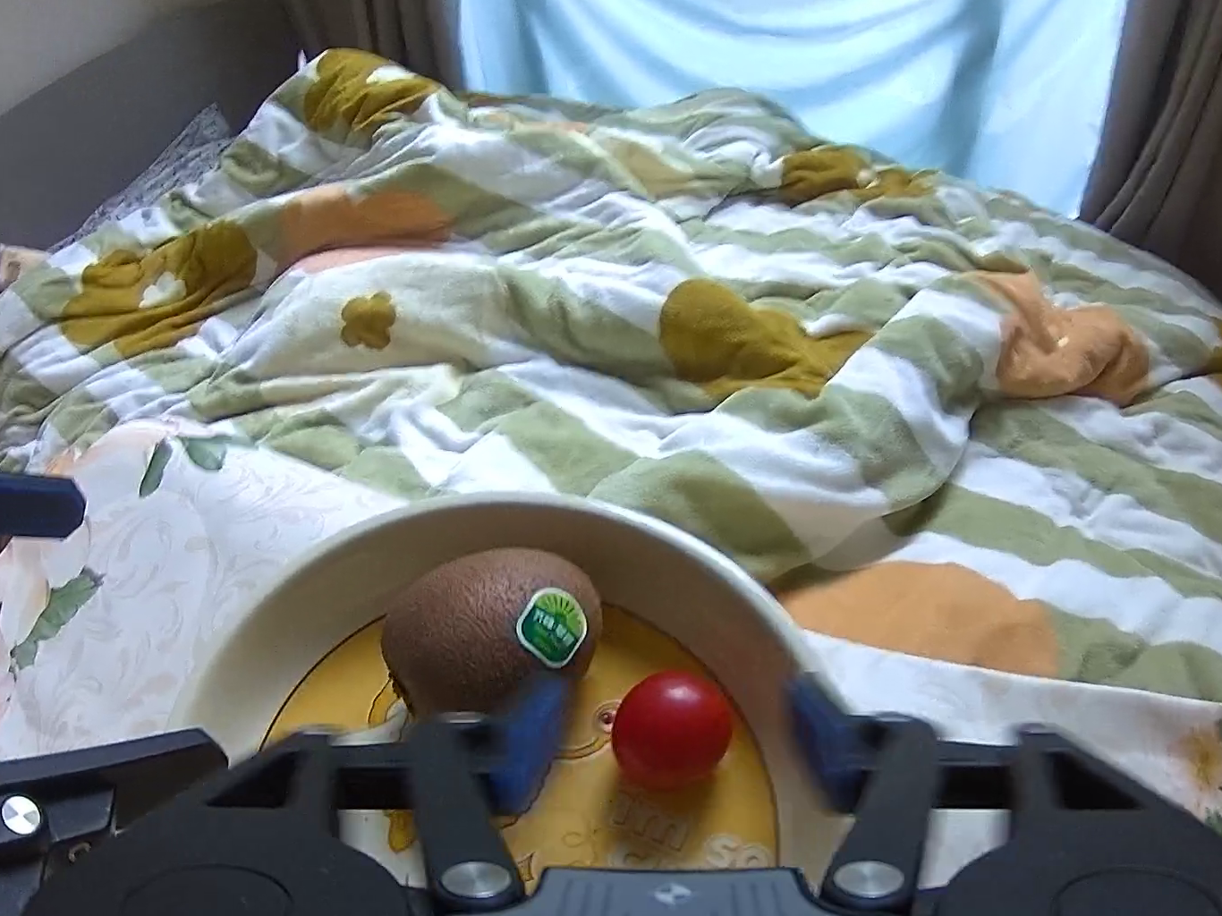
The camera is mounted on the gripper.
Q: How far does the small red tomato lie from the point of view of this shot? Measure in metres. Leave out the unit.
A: 0.163
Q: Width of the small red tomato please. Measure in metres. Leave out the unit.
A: 0.031
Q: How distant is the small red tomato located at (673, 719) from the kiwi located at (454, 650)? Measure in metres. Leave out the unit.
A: 0.058
